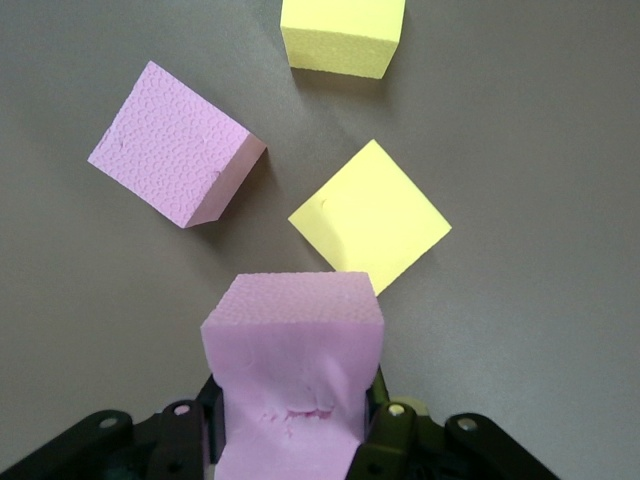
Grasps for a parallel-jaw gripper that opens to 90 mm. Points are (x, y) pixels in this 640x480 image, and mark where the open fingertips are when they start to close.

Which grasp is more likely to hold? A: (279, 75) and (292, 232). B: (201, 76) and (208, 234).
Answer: B

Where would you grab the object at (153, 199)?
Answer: [[145, 210], [209, 77]]

